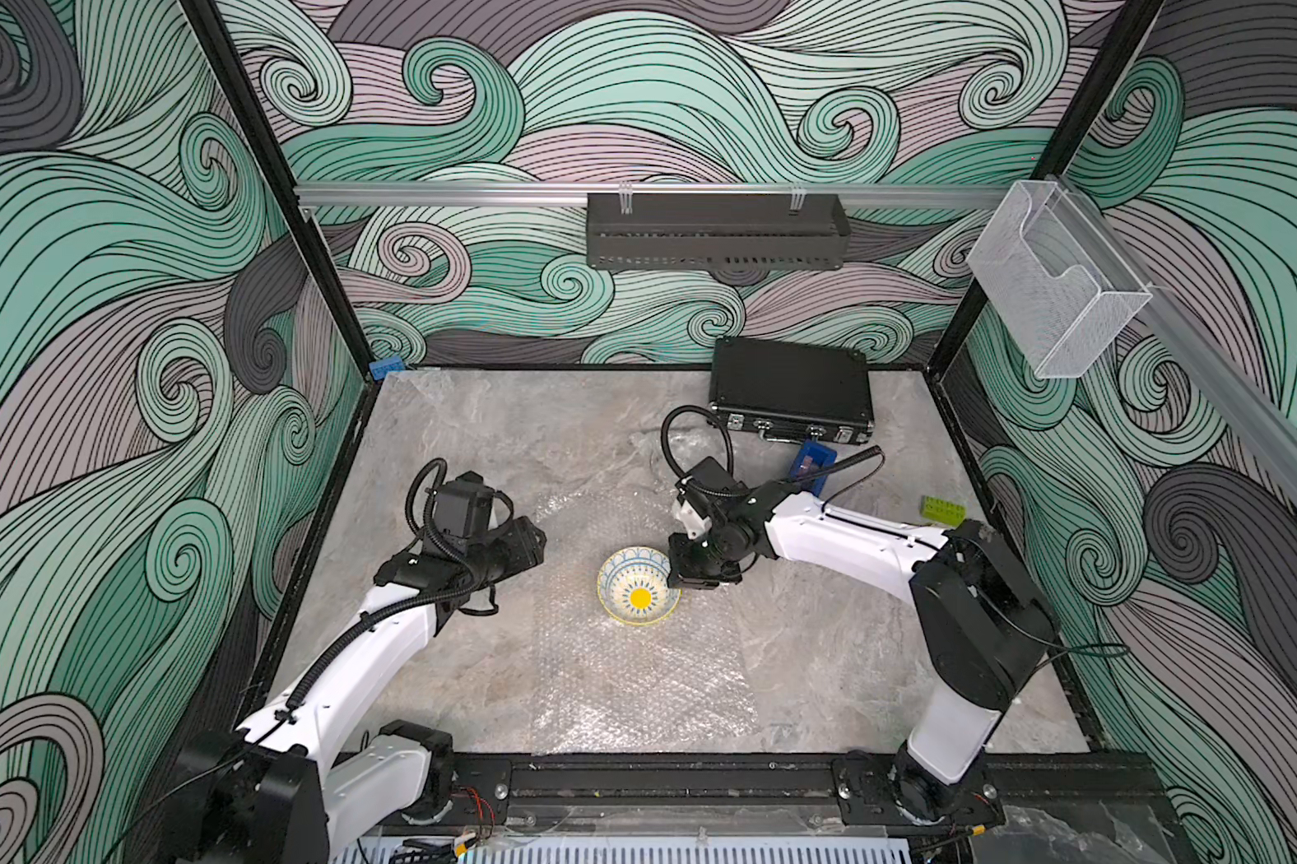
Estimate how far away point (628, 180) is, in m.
0.977
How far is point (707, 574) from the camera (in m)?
0.792
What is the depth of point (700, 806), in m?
0.739
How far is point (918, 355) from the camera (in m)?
1.269
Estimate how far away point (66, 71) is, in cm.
60.4
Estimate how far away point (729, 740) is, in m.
0.792
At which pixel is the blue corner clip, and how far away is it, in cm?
(379, 369), 124.4 cm
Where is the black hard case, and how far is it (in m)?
(784, 386), 1.158 m
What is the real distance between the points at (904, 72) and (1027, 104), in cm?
19.9
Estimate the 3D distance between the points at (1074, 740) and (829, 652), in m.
0.323
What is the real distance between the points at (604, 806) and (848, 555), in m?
0.460
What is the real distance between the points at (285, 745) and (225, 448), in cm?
57.0
